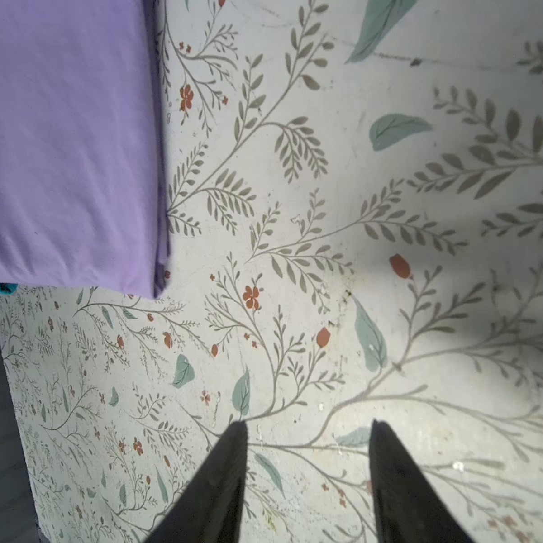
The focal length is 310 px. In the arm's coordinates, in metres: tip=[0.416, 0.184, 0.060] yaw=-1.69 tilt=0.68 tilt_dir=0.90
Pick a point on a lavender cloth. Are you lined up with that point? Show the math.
Lavender cloth: at (27, 195)
Going straight down, the gripper lands at: (370, 374)
Error right in the image ≈ -0.253 m
Error up in the image ≈ 0.080 m
Image right, in the arm's axes = (cos(yaw), sin(yaw)) = (cos(-1.69), sin(-1.69)) = (-0.119, -0.993)
Image up, in the arm's axes = (-sin(yaw), cos(yaw)) = (0.993, -0.119)
Move = error right × image right + error up × image up = -0.253 × (-0.119, -0.993) + 0.080 × (0.993, -0.119) = (0.110, 0.242) m
New position = tip + move = (0.416, 0.184) + (0.110, 0.242) = (0.526, 0.426) m
Length of the move = √(0.110² + 0.242²) = 0.266 m
Lined up (within 0.02 m)? 0.266 ≥ 0.02, so no
